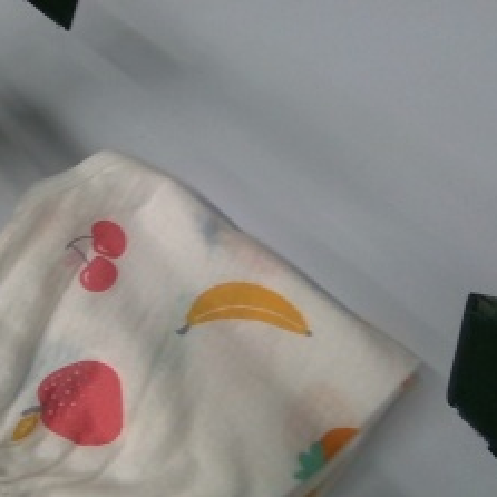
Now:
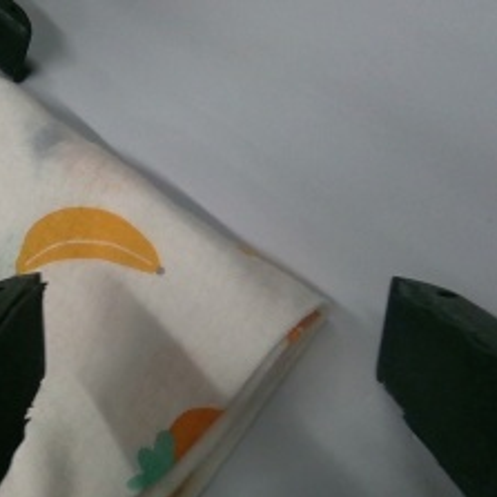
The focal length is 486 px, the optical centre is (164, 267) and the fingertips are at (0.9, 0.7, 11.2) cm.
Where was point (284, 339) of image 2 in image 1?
[401, 386]
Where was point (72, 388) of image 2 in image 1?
[240, 410]
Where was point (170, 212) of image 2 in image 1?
[314, 293]
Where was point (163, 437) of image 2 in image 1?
[315, 446]
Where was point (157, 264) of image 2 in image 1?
[305, 328]
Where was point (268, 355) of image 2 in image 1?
[390, 395]
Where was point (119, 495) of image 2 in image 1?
[287, 483]
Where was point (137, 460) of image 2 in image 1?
[297, 460]
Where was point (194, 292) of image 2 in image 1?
[335, 349]
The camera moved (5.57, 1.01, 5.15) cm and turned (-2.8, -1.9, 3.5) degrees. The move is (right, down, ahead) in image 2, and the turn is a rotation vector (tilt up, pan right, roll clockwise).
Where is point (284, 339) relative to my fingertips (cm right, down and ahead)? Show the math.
Match in image 1: (401, 386)
Lens distortion: small
Without the rotation = (401, 386) rotated by (2.8, 1.9, -3.5) degrees = (425, 348)
Disparity in x = 425 - 284 = 141 px
Pixels from centre = 425 - 164 = 261 px
Depth = (focal length * move right - pixels from centre * move ahead) / disparity = (486 * 5.57 - 261 * 5.15) / 141 = (2707.02 - 1344.15) / 141 = 1362.87 / 141 = 9.7 cm
Right of the camera = (x - centre x) * depth / focal length = (284 - 164) * 9.7 / 486 = 2.4 cm
Down from the camera = (y - centre y) * depth / focal length = (339 - 267) * 9.7 / 486 = 1.4 cm
From the fingertips = (right, down, depth) - fingertips = (2.4, 1.4, 9.7) - (0.9, 0.7, 11.2) = (1.5, 0.7, -1.5) cm
Between the fingers? yes
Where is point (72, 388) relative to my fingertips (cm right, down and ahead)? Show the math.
Match in image 1: (240, 410)
Lens distortion: small
Without the rotation = (240, 410) rotated by (2.8, 1.9, -3.5) degrees = (263, 380)
Disparity in x = 263 - 72 = 191 px
Pixels from centre = 263 - 164 = 99 px
Depth = (focal length * move right - pixels from centre * move ahead) / disparity = (486 * 5.57 - 99 * 5.15) / 191 = (2707.02 - 509.85) / 191 = 2197.17 / 191 = 11.5 cm
Right of the camera = (x - centre x) * depth / focal length = (72 - 164) * 11.5 / 486 = -2.2 cm
Down from the camera = (y - centre y) * depth / focal length = (388 - 267) * 11.5 / 486 = 2.9 cm
From the fingertips = (right, down, depth) - fingertips = (-2.2, 2.9, 11.5) - (0.9, 0.7, 11.2) = (-3.1, 2.2, 0.3) cm
Between the fingers? no
